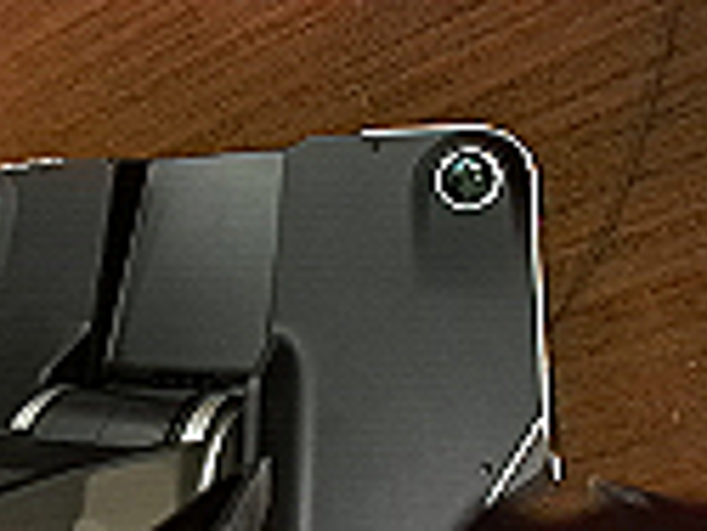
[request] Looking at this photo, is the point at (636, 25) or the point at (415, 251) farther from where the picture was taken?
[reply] point at (636, 25)
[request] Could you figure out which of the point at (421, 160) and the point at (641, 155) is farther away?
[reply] point at (641, 155)
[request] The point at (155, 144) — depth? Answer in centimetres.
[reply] 70.5
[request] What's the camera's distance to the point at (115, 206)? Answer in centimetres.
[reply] 47.1
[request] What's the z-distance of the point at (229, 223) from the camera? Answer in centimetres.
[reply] 49.3
